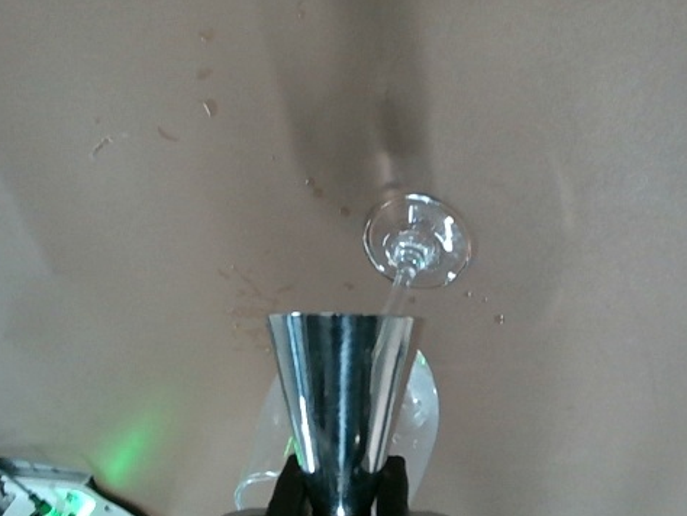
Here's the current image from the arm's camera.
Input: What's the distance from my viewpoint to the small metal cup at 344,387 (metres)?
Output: 0.13 m
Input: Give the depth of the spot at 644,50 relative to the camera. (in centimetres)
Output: 26 cm
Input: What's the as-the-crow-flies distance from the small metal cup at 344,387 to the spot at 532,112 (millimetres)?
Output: 215 mm
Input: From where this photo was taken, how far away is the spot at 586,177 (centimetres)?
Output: 30 cm
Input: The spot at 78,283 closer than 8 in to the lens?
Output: nope
